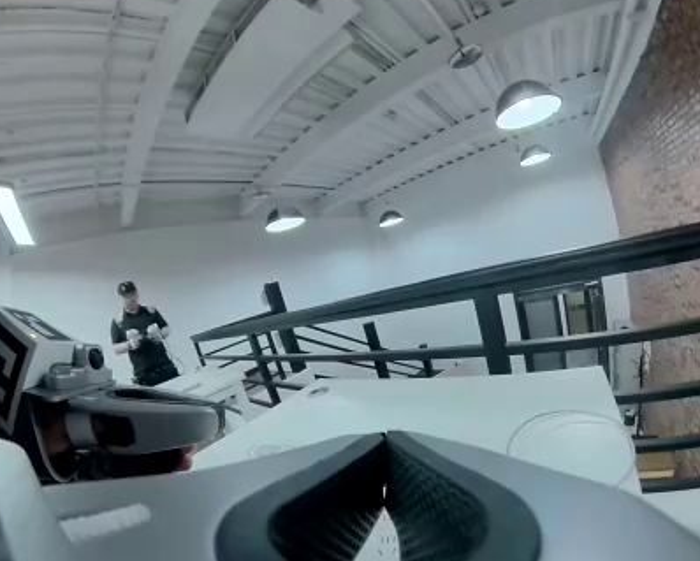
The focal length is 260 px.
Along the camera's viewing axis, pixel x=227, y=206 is 408.9 centimeters out.
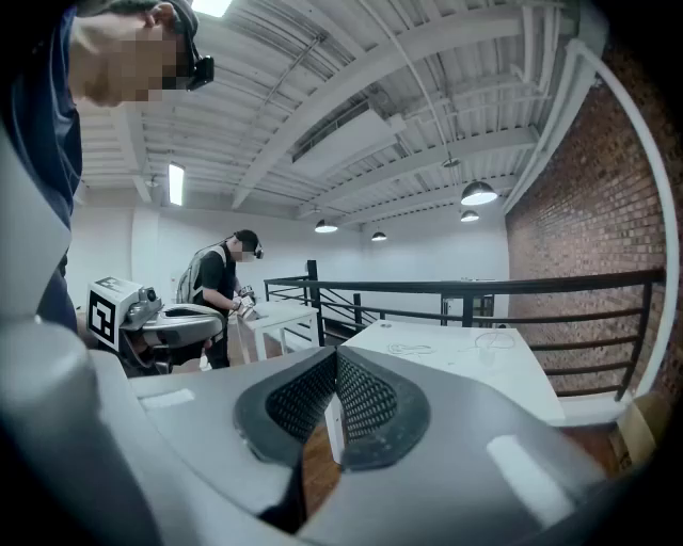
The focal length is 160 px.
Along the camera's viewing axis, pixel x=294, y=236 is 431.1 centimeters out.
